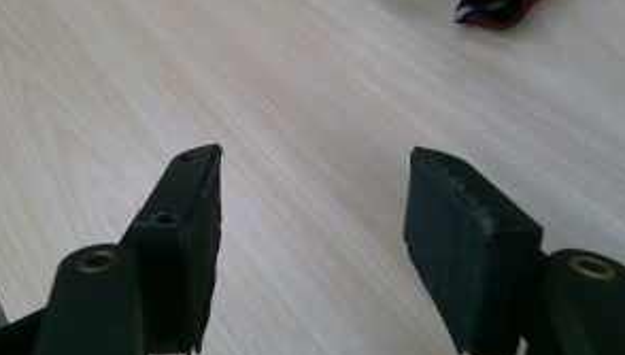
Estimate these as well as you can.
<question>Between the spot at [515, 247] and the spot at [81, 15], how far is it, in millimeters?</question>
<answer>My estimate is 244 mm.</answer>
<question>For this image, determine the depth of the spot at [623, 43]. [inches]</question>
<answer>The depth is 6.6 in.</answer>
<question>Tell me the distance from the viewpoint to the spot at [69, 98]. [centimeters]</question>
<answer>It's 22.3 cm away.</answer>
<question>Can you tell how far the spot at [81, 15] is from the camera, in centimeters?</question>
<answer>23.4 cm, roughly.</answer>
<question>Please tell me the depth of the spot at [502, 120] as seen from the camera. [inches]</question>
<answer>6.8 in from the camera.</answer>
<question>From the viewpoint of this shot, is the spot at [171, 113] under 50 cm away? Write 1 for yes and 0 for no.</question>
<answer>1</answer>
